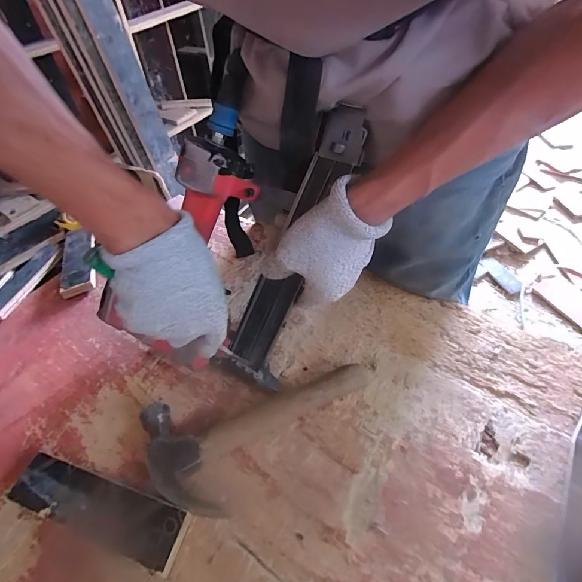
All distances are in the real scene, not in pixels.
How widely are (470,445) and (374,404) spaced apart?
9.8cm

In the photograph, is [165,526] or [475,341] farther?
[475,341]

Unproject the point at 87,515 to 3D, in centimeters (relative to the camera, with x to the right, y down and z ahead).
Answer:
(-18.9, 20.6, 35.5)

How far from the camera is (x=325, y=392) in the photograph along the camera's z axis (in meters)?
0.42

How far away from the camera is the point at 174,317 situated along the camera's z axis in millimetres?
304

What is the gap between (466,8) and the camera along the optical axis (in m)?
0.25

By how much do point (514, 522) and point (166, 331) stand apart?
343 mm

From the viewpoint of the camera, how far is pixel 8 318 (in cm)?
55.8

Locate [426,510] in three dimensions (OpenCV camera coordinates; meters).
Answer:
(0.122, 0.197, 0.359)

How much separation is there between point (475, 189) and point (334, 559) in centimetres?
37.6

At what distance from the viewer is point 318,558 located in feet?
1.12

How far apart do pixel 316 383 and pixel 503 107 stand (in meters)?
0.31

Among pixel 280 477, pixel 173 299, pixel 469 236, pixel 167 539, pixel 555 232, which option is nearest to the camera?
pixel 173 299

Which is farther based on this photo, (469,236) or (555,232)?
(555,232)

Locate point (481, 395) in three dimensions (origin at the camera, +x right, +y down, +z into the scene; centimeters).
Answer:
(21.1, 11.3, 42.9)

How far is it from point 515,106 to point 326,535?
0.38 metres

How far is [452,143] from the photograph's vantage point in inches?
10.00

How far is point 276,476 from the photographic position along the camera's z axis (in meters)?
0.38

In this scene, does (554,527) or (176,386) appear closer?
(554,527)

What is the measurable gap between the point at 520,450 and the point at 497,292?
3.675 feet

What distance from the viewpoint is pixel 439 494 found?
367 mm

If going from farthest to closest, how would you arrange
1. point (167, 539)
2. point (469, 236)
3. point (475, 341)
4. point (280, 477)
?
point (475, 341), point (469, 236), point (280, 477), point (167, 539)

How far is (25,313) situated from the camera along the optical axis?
0.57 m
